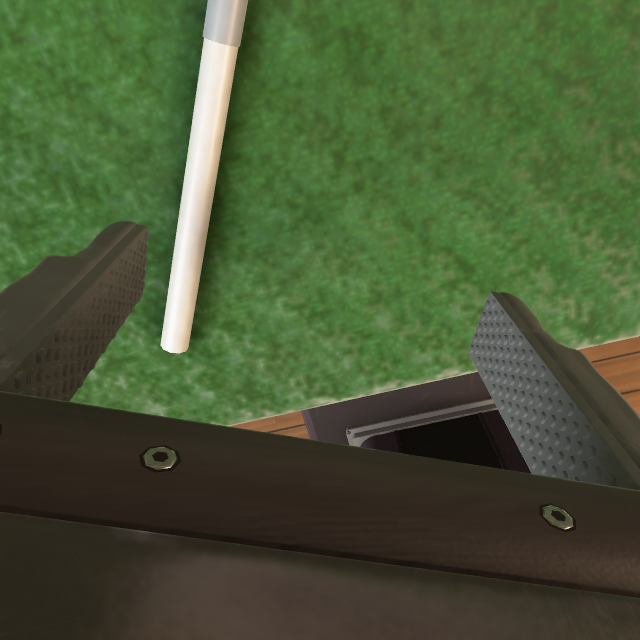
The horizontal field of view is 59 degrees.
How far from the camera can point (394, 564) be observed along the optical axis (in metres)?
0.06

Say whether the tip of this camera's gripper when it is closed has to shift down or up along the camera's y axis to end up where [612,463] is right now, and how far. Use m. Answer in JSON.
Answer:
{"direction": "down", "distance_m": 0.037}

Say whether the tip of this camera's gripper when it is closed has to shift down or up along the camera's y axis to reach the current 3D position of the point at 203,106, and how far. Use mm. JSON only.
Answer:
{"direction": "up", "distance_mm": 67}

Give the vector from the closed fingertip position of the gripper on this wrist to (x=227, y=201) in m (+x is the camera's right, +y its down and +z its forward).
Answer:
(-0.036, -0.039, 0.043)

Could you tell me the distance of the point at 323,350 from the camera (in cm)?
26.0

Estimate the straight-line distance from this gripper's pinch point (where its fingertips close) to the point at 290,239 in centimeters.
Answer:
5.7

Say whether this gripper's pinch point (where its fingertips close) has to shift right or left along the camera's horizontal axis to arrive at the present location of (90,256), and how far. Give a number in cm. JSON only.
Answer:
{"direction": "left", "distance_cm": 5.7}

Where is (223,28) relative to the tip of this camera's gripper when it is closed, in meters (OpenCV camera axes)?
(-0.032, -0.089, 0.005)

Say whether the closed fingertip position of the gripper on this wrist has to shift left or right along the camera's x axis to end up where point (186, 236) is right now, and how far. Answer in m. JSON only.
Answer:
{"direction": "left", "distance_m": 0.052}

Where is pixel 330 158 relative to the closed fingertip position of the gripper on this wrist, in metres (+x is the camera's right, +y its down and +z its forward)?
(0.005, -0.054, 0.036)

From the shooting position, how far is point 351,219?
0.764ft

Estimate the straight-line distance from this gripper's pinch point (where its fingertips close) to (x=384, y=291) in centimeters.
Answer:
6.8

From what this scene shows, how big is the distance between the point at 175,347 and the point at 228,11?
132 mm

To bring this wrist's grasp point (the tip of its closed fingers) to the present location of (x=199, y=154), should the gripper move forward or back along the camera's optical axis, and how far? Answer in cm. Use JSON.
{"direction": "forward", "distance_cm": 2.3}

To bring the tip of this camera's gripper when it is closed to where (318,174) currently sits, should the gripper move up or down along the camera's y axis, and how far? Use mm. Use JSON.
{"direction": "up", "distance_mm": 49}

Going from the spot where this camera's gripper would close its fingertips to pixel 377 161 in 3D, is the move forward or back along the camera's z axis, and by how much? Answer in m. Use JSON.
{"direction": "forward", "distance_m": 0.037}

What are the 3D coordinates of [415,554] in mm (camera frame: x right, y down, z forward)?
(10, 26, 62)

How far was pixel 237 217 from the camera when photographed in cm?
23.2
